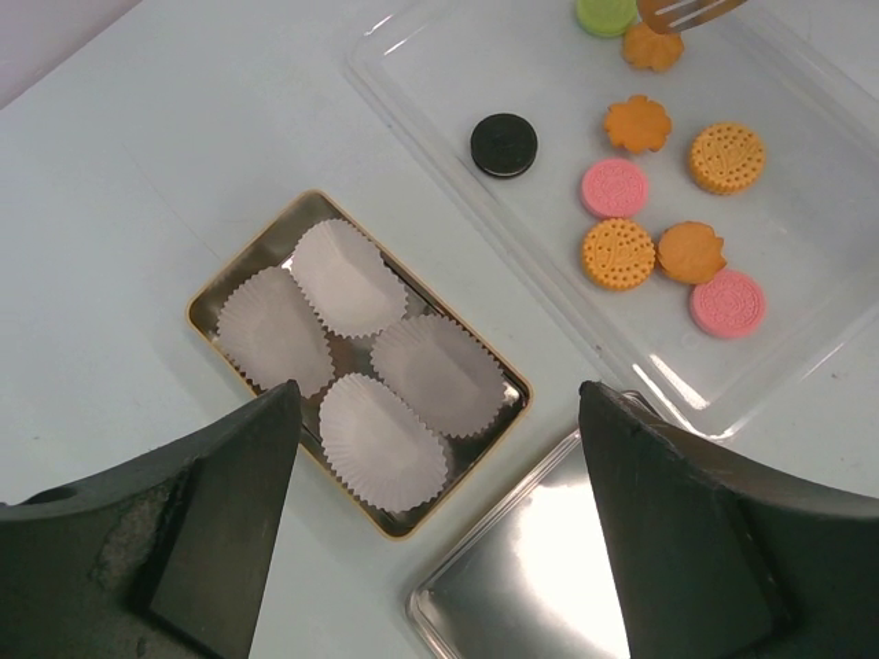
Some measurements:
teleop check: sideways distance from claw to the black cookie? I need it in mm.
right: 45

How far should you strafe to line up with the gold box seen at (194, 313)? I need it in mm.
left: 149

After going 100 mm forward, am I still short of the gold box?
Yes

